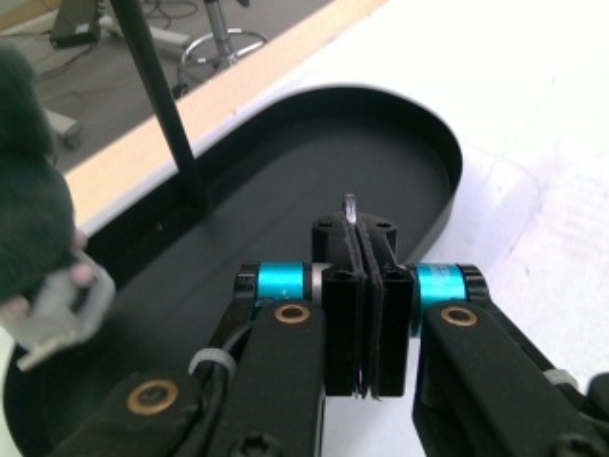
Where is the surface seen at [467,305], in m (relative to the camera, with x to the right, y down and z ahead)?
(0.029, 0.014, 0.074)

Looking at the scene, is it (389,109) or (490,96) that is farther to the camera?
(490,96)

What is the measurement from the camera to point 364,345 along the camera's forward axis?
0.084 m

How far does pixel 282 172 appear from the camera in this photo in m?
0.300

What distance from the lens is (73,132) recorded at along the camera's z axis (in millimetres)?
1354

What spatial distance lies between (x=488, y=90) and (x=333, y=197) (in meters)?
0.177

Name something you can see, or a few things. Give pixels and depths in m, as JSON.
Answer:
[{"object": "black oval tray", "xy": [402, 151], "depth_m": 0.304}]

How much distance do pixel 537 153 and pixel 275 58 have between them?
0.898ft

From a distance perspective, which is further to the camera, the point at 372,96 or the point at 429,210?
the point at 372,96

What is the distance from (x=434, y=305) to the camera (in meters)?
0.074

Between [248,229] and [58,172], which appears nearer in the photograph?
[58,172]

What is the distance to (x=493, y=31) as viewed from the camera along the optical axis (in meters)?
0.401

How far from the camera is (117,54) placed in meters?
1.758

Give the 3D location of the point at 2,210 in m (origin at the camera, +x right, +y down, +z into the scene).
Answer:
(-0.105, -0.006, 0.143)

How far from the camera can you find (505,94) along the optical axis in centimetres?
33.9

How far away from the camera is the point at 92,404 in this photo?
0.207 metres

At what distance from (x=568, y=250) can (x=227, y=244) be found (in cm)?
20.8

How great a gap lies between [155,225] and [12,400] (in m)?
0.121
